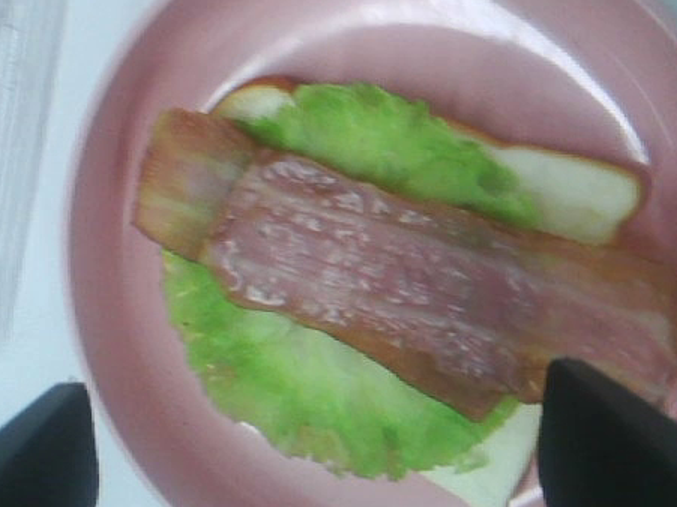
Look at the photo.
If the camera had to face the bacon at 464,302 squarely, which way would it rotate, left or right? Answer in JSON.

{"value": "right"}

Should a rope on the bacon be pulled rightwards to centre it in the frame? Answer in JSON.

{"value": "no"}

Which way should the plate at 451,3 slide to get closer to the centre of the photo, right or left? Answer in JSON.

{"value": "left"}

